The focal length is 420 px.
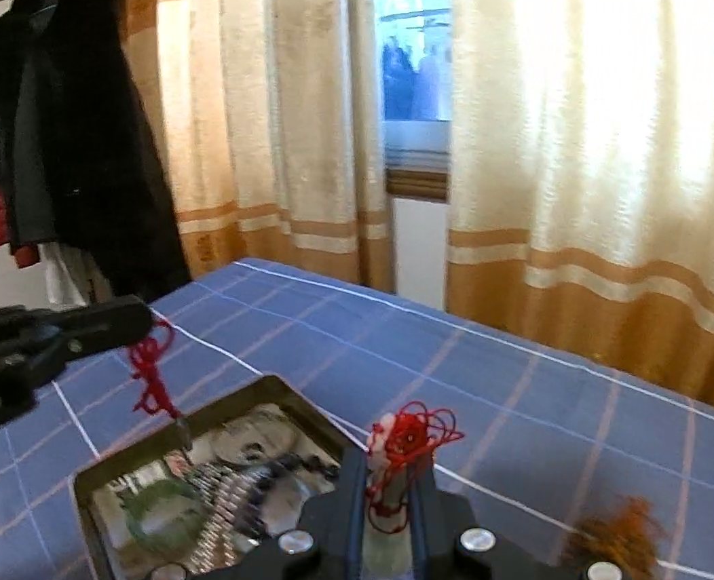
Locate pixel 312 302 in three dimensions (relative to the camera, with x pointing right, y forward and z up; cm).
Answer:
(-5.8, 54.2, -1.5)

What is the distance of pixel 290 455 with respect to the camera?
0.925ft

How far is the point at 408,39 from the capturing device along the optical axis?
1363mm

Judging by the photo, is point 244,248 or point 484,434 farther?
point 244,248

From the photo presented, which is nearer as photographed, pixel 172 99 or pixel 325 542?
pixel 325 542

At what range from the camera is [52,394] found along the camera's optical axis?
15.86 inches

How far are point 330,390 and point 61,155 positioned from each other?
36.63 inches

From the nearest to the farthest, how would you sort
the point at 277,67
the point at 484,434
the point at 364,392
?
the point at 484,434
the point at 364,392
the point at 277,67

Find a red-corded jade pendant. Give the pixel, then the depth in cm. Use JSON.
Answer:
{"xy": [393, 526], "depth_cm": 10.7}

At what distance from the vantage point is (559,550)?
21.1 cm

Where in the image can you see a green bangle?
(160, 509)

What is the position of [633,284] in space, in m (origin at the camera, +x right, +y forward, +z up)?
(0.467, 0.597, 0.027)

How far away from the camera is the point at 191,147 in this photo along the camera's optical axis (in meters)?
1.071

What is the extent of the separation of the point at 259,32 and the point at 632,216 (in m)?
0.912

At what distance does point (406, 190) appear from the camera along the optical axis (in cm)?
91.9

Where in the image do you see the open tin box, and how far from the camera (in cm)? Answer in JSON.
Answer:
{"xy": [87, 503], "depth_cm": 24.7}

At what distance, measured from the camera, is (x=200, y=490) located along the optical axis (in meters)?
0.266

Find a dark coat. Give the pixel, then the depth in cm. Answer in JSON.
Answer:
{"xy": [68, 131], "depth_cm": 79.4}

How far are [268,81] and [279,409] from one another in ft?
2.562

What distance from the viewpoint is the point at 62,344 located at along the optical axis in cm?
12.7

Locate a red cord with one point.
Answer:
(151, 376)

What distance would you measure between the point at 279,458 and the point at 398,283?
771 mm
